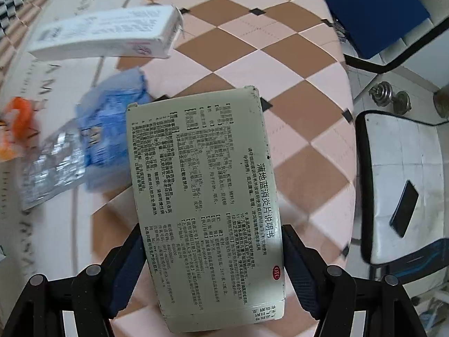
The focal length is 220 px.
> I'd like to know the width of the cream medicine box seen at column 204, row 186.
A. 3.0 inches B. 12.1 inches C. 6.0 inches
A
